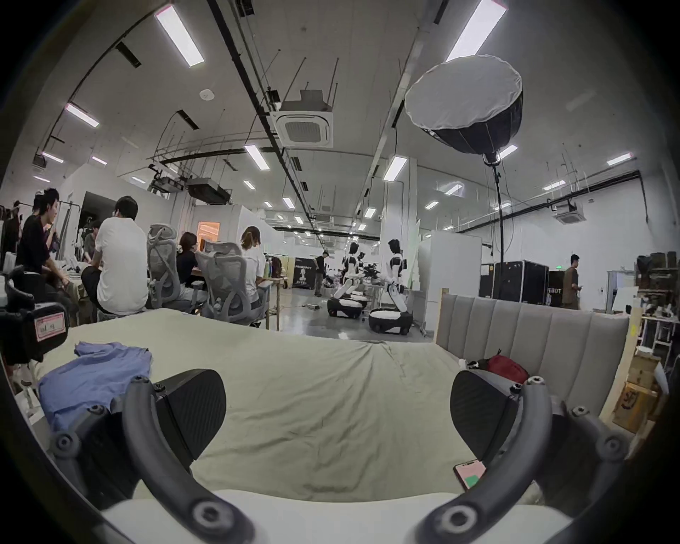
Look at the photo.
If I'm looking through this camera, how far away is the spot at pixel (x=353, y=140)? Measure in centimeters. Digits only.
536.3
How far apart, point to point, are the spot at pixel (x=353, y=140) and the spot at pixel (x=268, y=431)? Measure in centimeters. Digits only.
671.5
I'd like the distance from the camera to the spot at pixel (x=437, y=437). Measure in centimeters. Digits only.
37.2
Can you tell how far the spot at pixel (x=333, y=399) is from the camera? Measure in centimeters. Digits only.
56.3
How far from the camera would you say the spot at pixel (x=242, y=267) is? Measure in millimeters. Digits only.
1406
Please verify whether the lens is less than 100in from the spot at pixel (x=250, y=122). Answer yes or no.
no
